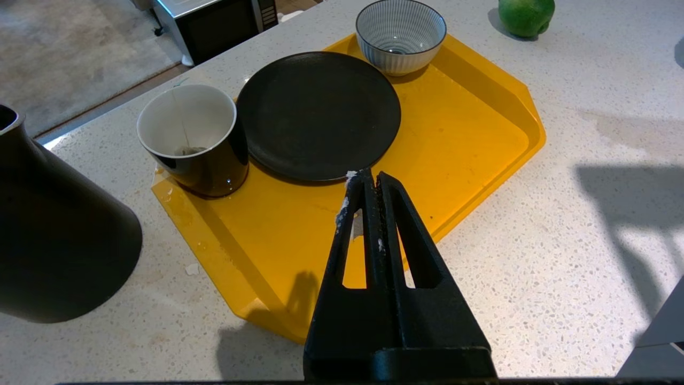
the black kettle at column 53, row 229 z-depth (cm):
26.3
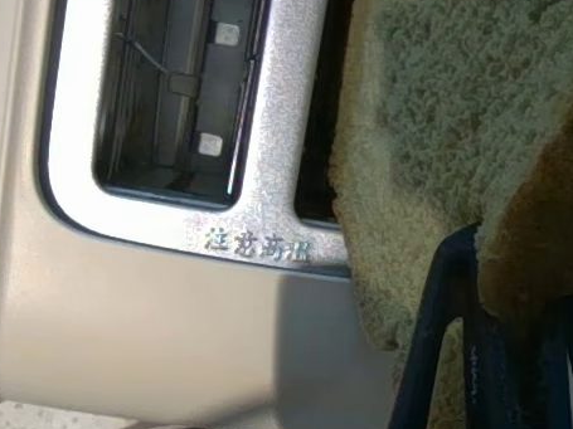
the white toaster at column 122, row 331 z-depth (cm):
18.0
